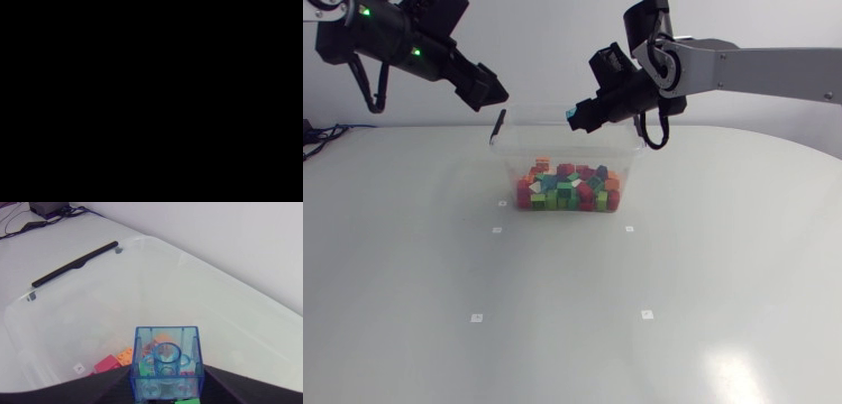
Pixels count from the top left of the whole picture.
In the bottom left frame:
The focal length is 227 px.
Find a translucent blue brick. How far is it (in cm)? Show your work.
Position in the image: (167, 363)
Opposite edges: (132, 365), (202, 364)
Size in the image = sqrt((202 - 132)**2 + (365 - 364)**2) = 70 px
True size ~ 3.2 cm
Depth = focal length * true size / size in the image = 227 * 3.2 / 70 = 10.4 cm
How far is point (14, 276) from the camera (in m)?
0.49
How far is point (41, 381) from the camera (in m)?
0.13
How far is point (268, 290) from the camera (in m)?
0.47
